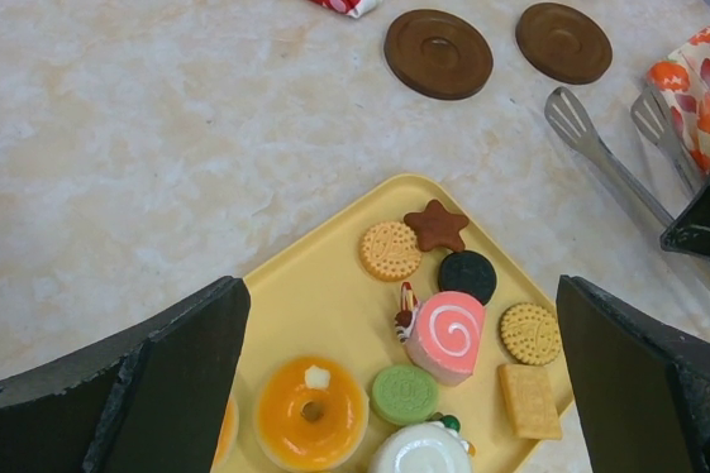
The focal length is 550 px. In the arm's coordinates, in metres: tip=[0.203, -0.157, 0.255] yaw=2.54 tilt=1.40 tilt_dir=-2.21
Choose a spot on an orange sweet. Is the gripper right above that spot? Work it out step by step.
Orange sweet: at (310, 419)
Going straight down, the gripper lands at: (321, 424)
Gap right in the picture ≈ -0.006 m
Gap up in the picture ≈ 0.004 m
Picture right, in the arm's axes = (cos(yaw), sin(yaw)) = (cos(2.54), sin(2.54)) = (-0.824, 0.566)
Picture up, in the arm's axes = (-sin(yaw), cos(yaw)) = (-0.566, -0.824)
Move = gap right · picture right + gap up · picture up = -0.006 · (-0.824, 0.566) + 0.004 · (-0.566, -0.824) = (0.003, -0.007) m
New position = tip + move = (0.203, -0.157) + (0.003, -0.007) = (0.206, -0.164) m
Length of the move = √(0.003² + (-0.007)²) = 0.008 m
Lined up (within 0.02 m)? 0.008 < 0.02, so yes
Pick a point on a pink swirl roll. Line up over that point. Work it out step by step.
Pink swirl roll: at (448, 320)
Going straight down, the gripper lands at: (321, 424)
Gap right in the picture ≈ 0.081 m
Gap up in the picture ≈ 0.071 m
Picture right, in the arm's axes = (cos(yaw), sin(yaw)) = (cos(2.54), sin(2.54)) = (-0.824, 0.566)
Picture up, in the arm's axes = (-sin(yaw), cos(yaw)) = (-0.566, -0.824)
Move = gap right · picture right + gap up · picture up = 0.081 · (-0.824, 0.566) + 0.071 · (-0.566, -0.824) = (-0.107, -0.013) m
New position = tip + move = (0.203, -0.157) + (-0.107, -0.013) = (0.096, -0.170) m
Length of the move = √((-0.107)² + (-0.013)²) = 0.108 m
Lined up already (within 0.02 m)? 0.108 ≥ 0.02, so no
